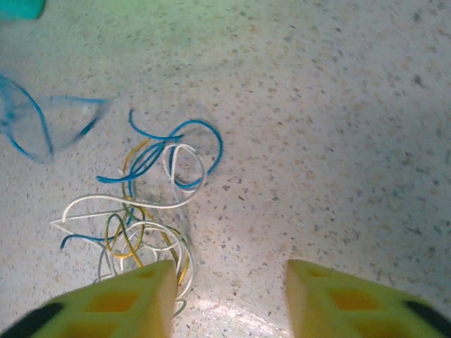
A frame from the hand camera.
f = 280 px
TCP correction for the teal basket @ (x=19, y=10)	left by 23.1 cm, then up by 9.8 cm
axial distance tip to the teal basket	28.1 cm
